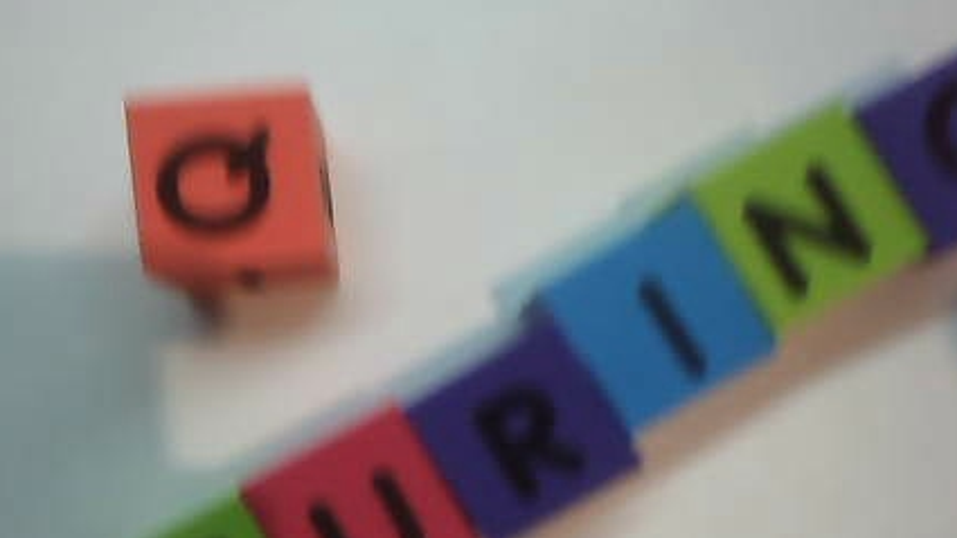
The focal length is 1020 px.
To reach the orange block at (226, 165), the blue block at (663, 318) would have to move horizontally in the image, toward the left.
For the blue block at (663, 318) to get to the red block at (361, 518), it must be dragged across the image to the left.
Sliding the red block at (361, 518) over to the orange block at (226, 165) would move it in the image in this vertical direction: up.
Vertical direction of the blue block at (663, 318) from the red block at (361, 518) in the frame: up
